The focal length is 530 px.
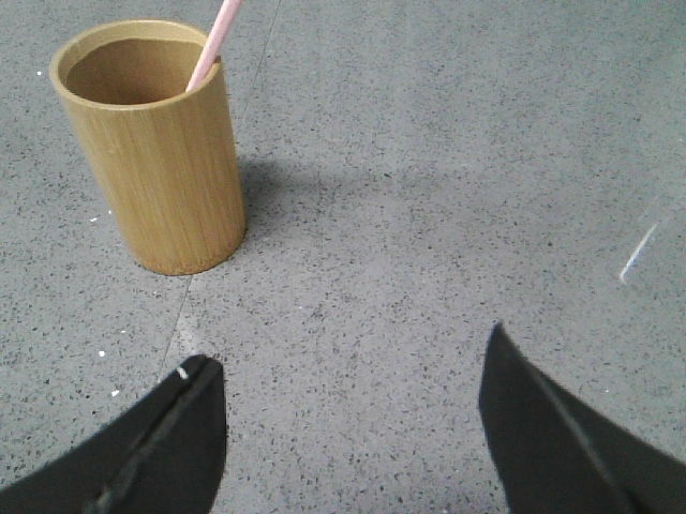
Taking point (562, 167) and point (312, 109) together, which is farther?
point (312, 109)

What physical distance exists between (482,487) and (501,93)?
13.45 inches

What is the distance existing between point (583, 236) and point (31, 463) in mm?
362

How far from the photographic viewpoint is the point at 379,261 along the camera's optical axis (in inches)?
13.92

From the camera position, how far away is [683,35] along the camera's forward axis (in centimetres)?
54.9

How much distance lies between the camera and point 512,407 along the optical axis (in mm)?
96

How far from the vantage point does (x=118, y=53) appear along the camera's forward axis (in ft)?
0.96

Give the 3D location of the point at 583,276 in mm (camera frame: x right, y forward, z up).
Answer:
(161, 350, -21)

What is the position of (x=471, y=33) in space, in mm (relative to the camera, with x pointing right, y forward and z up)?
(134, 542, 215)

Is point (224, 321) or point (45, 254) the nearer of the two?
point (224, 321)

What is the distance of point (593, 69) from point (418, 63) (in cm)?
16.6

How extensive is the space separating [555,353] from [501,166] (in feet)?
0.53

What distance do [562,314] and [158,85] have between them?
282 mm

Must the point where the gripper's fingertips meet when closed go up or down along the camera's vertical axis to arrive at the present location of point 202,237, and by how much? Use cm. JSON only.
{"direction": "up", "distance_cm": 3.6}

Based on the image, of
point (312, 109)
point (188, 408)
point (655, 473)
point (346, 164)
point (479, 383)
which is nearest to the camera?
point (655, 473)

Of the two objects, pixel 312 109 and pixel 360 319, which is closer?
pixel 360 319

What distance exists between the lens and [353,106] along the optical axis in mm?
461

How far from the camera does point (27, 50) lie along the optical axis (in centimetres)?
50.4

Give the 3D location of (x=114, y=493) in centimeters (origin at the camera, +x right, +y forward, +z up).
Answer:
(-2.8, 6.7, -3.1)

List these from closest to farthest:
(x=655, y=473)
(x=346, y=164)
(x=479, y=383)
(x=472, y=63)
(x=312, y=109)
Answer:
(x=655, y=473)
(x=479, y=383)
(x=346, y=164)
(x=312, y=109)
(x=472, y=63)

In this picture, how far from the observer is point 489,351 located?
4.39 inches

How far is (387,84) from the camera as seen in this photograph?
1.584ft

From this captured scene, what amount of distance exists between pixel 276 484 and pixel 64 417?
0.12m

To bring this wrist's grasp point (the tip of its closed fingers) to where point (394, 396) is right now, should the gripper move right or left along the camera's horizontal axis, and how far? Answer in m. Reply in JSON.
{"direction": "right", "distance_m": 0.028}

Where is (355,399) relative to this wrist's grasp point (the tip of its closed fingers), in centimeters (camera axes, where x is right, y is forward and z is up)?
(0.6, 17.6, -5.4)

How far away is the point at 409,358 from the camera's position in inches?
12.19

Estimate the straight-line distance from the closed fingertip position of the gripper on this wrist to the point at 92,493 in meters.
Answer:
0.06
